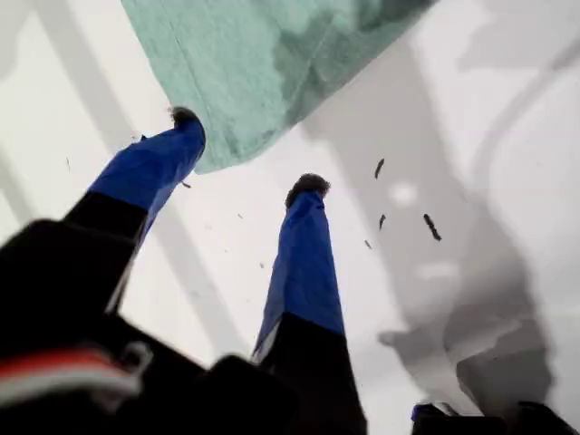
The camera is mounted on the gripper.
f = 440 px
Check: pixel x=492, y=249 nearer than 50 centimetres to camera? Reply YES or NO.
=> YES.
